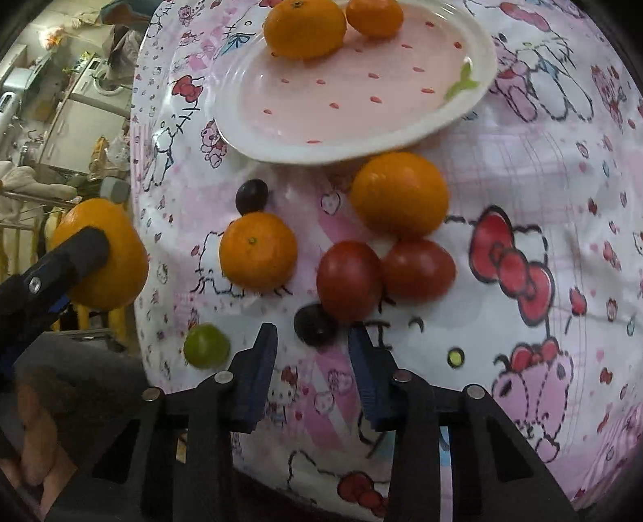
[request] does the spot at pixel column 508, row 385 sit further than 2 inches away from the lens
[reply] yes
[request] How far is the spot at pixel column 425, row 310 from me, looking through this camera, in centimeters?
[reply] 10.8 centimeters
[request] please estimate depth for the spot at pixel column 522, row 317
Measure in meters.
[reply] 0.083 meters
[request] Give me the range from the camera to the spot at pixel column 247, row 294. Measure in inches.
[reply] 5.9 inches
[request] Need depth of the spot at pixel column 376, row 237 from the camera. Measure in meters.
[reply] 0.124 meters
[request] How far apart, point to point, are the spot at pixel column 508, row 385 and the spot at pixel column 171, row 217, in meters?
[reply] 0.248 meters
